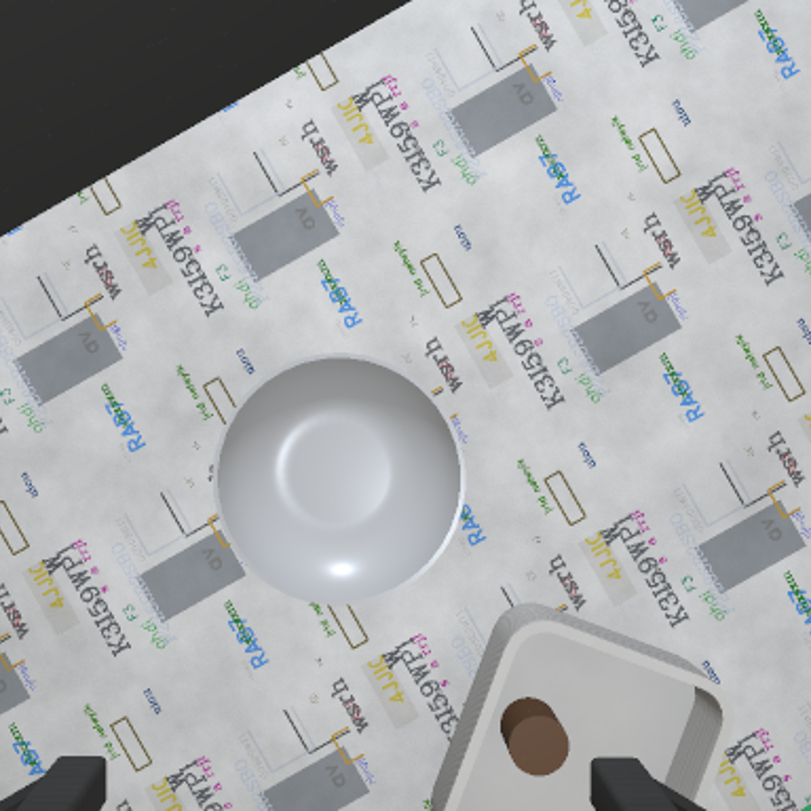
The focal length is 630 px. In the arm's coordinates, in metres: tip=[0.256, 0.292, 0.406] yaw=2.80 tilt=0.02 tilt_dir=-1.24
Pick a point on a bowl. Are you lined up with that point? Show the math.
Bowl: at (338, 478)
Spot straight below the gripper: (358, 487)
Offset right in the picture ~ -0.013 m
Offset up in the picture ~ 0.006 m
Picture right, in the arm's axes = (cos(yaw), sin(yaw)) = (cos(2.80), sin(2.80)) = (-0.942, 0.335)
Picture up, in the arm's axes = (-sin(yaw), cos(yaw)) = (-0.335, -0.942)
Move = offset right * picture right + offset up * picture up = -0.013 * (-0.942, 0.335) + 0.006 * (-0.335, -0.942) = (0.010, -0.010) m
Target = tip + move = (0.256, 0.292) + (0.010, -0.010) = (0.266, 0.282) m
Length of the move = sqrt(0.010**2 + (-0.010)**2) = 0.014 m
Lined up (within 0.02 m)? 0.014 < 0.02, so yes
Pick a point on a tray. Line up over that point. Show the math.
Tray: at (590, 712)
Spot straight below the gripper: (358, 487)
Offset right in the picture ~ 0.149 m
Offset up in the picture ~ -0.143 m
Picture right, in the arm's axes = (cos(yaw), sin(yaw)) = (cos(2.80), sin(2.80)) = (-0.942, 0.335)
Picture up, in the arm's axes = (-sin(yaw), cos(yaw)) = (-0.335, -0.942)
Move = offset right * picture right + offset up * picture up = 0.149 * (-0.942, 0.335) + (-0.143) * (-0.335, -0.942) = (-0.092, 0.185) m
Target = tip + move = (0.256, 0.292) + (-0.092, 0.185) = (0.164, 0.477) m
Length of the move = sqrt((-0.092)**2 + 0.185**2) = 0.207 m
Lined up before the move (within 0.02 m)? 0.207 >= 0.02, so no
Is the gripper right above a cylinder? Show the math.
Cylinder: at (535, 736)
Spot straight below the gripper: (358, 487)
Offset right in the picture ~ 0.107 m
Offset up in the picture ~ -0.146 m
Picture right, in the arm's axes = (cos(yaw), sin(yaw)) = (cos(2.80), sin(2.80)) = (-0.942, 0.335)
Picture up, in the arm's axes = (-sin(yaw), cos(yaw)) = (-0.335, -0.942)
Move = offset right * picture right + offset up * picture up = 0.107 * (-0.942, 0.335) + (-0.146) * (-0.335, -0.942) = (-0.052, 0.173) m
Target = tip + move = (0.256, 0.292) + (-0.052, 0.173) = (0.204, 0.465) m
Length of the move = sqrt((-0.052)**2 + 0.173**2) = 0.181 m
Lined up (within 0.02 m)? 0.181 >= 0.02, so no
